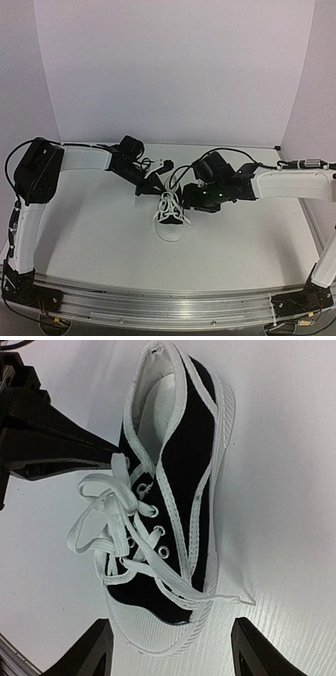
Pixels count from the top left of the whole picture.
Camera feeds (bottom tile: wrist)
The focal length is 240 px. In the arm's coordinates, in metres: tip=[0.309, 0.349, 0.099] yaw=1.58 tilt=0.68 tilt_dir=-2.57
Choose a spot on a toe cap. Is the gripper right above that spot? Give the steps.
Toe cap: at (150, 631)
Where the gripper would land: (222, 582)
Offset right in the image ≈ -0.046 m
Offset up in the image ≈ -0.034 m
Image right, in the arm's axes = (cos(yaw), sin(yaw)) = (cos(1.58), sin(1.58)) = (-0.009, 1.000)
Image up, in the arm's axes = (-sin(yaw), cos(yaw)) = (-1.000, -0.009)
Move = offset right × image right + offset up × image up = -0.046 × (-0.009, 1.000) + (-0.034) × (-1.000, -0.009) = (0.034, -0.046) m
New position = tip + move = (0.309, 0.349) + (0.034, -0.046) = (0.343, 0.303) m
Length of the move = √(0.034² + (-0.046)²) = 0.057 m
Lined up (within 0.02 m)? 0.057 ≥ 0.02, so no
